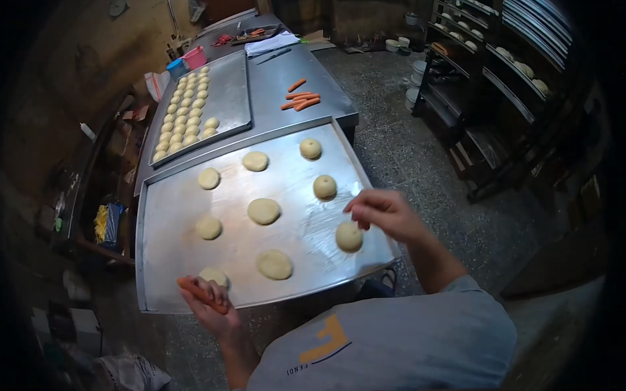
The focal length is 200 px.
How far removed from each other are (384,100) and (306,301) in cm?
199.9

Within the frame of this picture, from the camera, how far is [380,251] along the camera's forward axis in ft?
1.37

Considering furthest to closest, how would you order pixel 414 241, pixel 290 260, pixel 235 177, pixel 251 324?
pixel 251 324 > pixel 235 177 > pixel 290 260 > pixel 414 241

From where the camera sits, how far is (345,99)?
0.66 m

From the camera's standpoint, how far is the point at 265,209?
18.67 inches

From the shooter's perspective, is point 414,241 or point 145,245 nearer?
point 414,241

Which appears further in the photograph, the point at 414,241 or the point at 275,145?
the point at 275,145

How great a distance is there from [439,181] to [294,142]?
1395 millimetres

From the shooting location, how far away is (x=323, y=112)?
0.62 metres

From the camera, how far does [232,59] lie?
900mm

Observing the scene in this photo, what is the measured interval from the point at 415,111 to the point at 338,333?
2.04 metres

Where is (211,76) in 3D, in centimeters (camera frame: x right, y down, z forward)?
(-54.2, -63.8, 85.1)

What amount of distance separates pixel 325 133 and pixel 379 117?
1483mm

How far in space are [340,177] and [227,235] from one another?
0.32 meters

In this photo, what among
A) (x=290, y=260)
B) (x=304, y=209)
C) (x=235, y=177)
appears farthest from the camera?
(x=235, y=177)

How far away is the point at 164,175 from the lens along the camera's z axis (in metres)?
0.57

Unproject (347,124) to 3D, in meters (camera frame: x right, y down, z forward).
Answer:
(0.105, -0.213, 0.582)

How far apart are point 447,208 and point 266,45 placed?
5.519 feet

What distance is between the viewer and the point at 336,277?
0.40 m

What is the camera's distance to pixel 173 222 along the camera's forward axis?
0.47 m

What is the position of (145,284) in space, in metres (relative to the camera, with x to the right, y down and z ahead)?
(-0.501, 0.275, 0.408)

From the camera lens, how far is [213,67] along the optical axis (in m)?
0.90
